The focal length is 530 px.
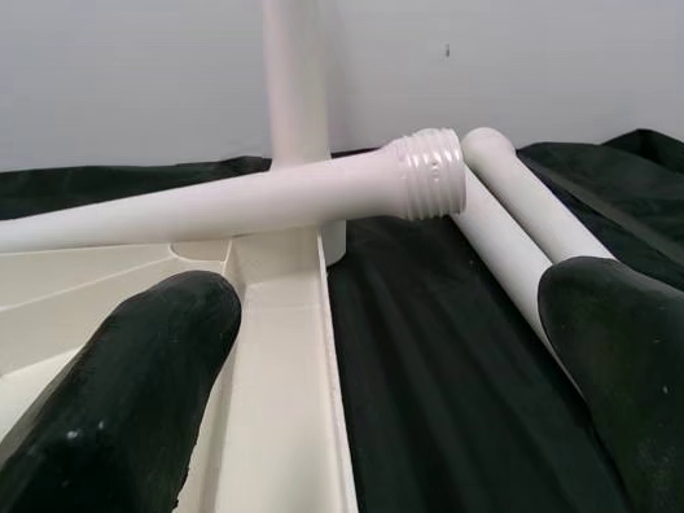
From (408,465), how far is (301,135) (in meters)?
0.190

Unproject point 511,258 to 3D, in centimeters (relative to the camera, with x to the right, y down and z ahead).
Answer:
(9.5, 0.1, 29.4)

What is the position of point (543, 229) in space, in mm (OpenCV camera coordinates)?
(131, -17, 339)

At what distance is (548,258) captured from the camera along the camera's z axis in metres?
0.324

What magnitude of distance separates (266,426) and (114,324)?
0.147 metres

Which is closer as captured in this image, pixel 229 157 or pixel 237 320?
pixel 237 320

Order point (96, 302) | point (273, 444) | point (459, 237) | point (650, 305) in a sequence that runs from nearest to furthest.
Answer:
point (650, 305) → point (273, 444) → point (96, 302) → point (459, 237)

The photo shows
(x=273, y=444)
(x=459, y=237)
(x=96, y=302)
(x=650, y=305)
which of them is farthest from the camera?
(x=459, y=237)

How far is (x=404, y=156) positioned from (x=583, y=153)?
34.1 cm

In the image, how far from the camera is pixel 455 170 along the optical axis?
0.283 metres

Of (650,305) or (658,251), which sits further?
(658,251)

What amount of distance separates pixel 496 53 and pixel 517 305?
335 mm

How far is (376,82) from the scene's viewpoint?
52.4 cm

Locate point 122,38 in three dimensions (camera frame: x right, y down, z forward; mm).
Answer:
(-210, -209, 495)

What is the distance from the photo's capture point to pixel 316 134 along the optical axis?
1.023ft

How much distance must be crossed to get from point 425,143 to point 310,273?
0.347 feet

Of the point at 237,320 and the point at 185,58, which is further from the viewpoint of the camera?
the point at 185,58

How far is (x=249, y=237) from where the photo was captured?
0.318 meters

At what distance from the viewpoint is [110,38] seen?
49.5cm

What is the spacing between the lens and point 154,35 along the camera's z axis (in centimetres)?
49.5

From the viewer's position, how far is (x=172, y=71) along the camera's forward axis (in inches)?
20.03

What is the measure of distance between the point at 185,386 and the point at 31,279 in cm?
27.4

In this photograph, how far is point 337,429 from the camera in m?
0.190
